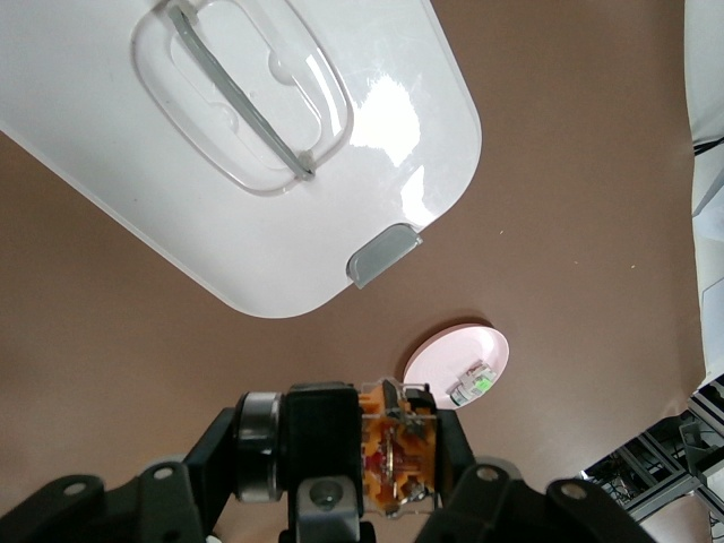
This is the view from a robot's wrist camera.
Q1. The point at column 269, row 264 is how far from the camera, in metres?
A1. About 0.326 metres.

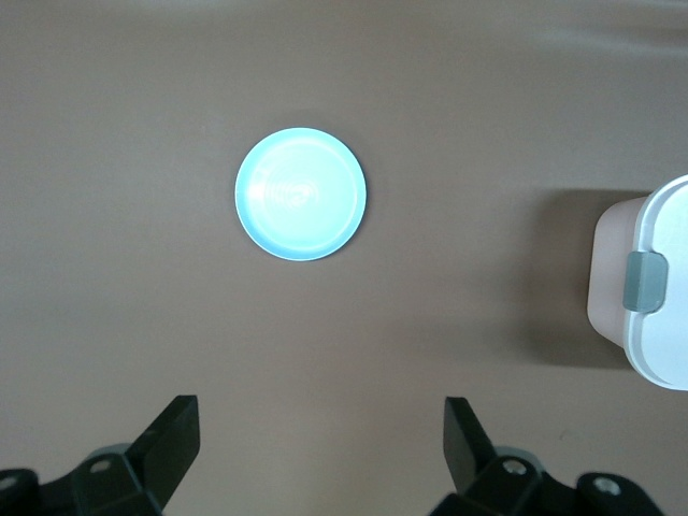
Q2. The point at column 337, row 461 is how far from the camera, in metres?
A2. About 0.638 metres.

